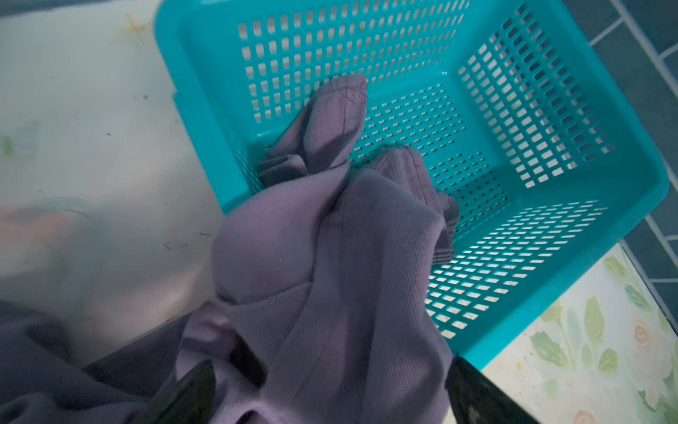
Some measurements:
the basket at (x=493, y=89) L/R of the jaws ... right
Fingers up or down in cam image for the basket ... up
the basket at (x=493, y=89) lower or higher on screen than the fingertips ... higher
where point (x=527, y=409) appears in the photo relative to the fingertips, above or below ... below
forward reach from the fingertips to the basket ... 10.1 in
